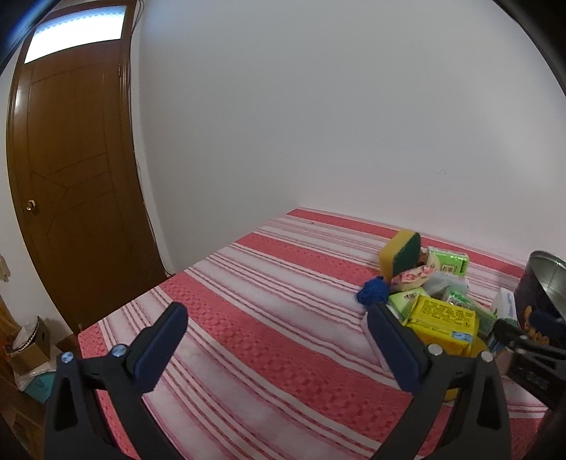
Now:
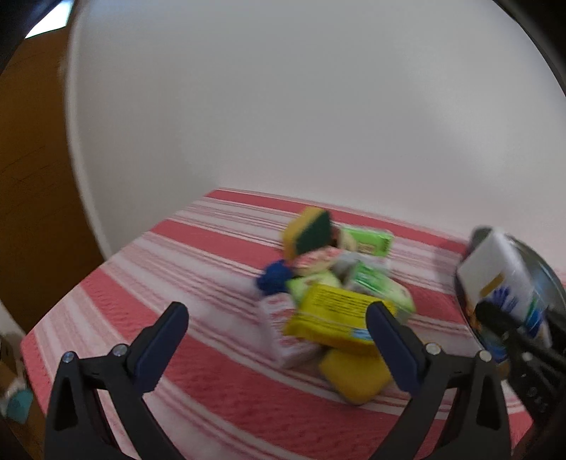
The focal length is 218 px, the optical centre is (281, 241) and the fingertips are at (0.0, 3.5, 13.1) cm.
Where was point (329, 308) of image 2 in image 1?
[433, 316]
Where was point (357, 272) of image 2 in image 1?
[450, 288]
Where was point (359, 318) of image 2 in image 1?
[456, 323]
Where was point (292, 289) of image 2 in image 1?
[394, 302]
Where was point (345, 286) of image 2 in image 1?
[443, 299]
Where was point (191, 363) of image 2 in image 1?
[299, 369]
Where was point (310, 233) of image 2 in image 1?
[405, 253]
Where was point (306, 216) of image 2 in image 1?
[401, 238]
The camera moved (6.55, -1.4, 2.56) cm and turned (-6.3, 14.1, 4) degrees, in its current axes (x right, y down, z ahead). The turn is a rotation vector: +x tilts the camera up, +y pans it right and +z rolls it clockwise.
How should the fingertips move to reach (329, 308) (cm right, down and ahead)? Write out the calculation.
In image 1: (433, 316)
Lens distortion: too large to triangulate
Depth ~ 18.1 cm
Right of the camera ~ 4.2 cm
Down from the camera ~ 5.8 cm
From the fingertips = (right, down, depth) - fingertips = (4.2, 5.8, 18.1) - (0.0, 3.5, 13.1) = (4.2, 2.3, 5.0) cm
Between the fingers? no
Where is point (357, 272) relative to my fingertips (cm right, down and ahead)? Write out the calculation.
In image 1: (450, 288)
Lens distortion: too large to triangulate
Depth ~ 21.7 cm
Right of the camera ~ 8.0 cm
Down from the camera ~ 3.3 cm
From the fingertips = (right, down, depth) - fingertips = (8.0, 3.3, 21.7) - (0.0, 3.5, 13.1) = (8.0, -0.2, 8.6) cm
Between the fingers? no
